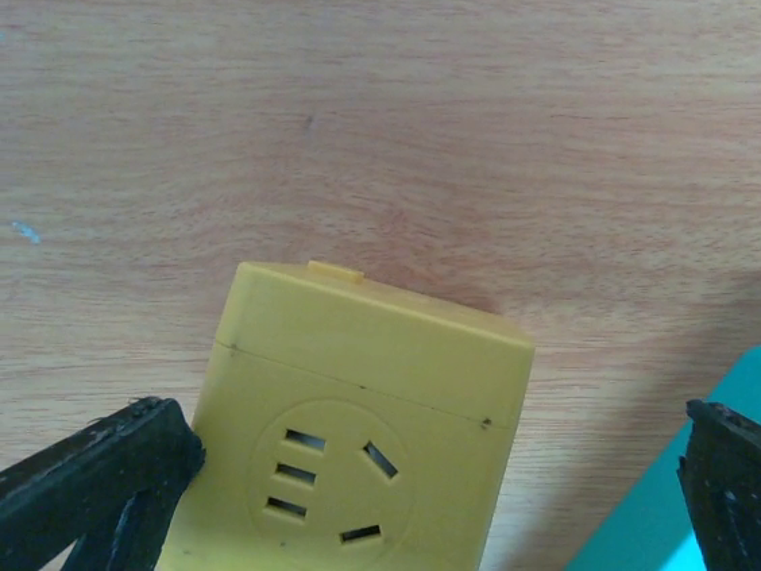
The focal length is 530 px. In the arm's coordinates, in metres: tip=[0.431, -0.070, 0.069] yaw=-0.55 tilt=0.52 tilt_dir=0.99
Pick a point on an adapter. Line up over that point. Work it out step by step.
Adapter: pixel (358, 412)
Spot straight below the gripper: (430, 430)
Offset right in the image ~ -0.012 m
Offset up in the image ~ 0.003 m
Image right, in the arm's axes = (cos(yaw), sin(yaw)) = (cos(-0.55), sin(-0.55)) = (0.853, -0.523)
Image up, in the arm's axes = (-sin(yaw), cos(yaw)) = (0.523, 0.853)
Move = offset right * image right + offset up * image up = -0.012 * (0.853, -0.523) + 0.003 * (0.523, 0.853) = (-0.009, 0.009) m
Goal = tip + move = (0.431, -0.070) + (-0.009, 0.009) = (0.422, -0.061) m
Length of the move = sqrt((-0.009)**2 + 0.009**2) = 0.013 m
Lined up to begin with (within 0.02 m)? 0.013 < 0.02, so yes
